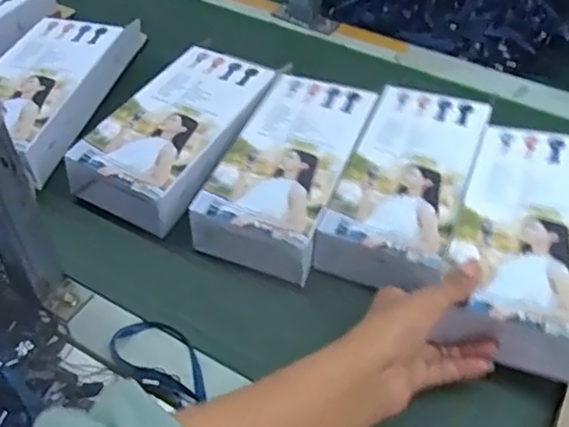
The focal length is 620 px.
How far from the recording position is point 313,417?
323 millimetres

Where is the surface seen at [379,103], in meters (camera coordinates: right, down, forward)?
(0.087, -0.101, 0.566)

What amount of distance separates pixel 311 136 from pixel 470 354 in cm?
22.0

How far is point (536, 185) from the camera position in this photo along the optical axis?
1.563ft

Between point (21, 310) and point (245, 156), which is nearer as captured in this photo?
point (21, 310)

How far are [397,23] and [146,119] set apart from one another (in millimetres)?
336

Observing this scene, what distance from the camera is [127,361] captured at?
1.494ft

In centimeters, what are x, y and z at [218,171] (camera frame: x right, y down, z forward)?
(-5.4, -3.5, 50.8)

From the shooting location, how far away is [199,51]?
2.008 ft

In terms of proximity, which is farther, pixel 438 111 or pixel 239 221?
pixel 438 111

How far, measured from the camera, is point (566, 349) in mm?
424

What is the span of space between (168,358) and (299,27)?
429 mm

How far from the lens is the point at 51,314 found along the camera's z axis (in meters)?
0.478

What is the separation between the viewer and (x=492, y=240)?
0.447m

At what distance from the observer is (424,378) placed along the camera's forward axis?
418 millimetres

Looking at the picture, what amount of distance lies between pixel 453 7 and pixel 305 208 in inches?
16.13

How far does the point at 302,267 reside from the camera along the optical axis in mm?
494

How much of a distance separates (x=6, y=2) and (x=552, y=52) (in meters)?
0.626

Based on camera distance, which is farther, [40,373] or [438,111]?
[438,111]

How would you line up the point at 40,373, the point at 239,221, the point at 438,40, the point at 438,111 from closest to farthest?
the point at 40,373 < the point at 239,221 < the point at 438,111 < the point at 438,40

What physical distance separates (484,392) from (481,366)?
0.101ft

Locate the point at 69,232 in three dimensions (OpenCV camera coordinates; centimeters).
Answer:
(-17.9, 1.5, 51.8)

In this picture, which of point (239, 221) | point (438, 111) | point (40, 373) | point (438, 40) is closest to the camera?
point (40, 373)
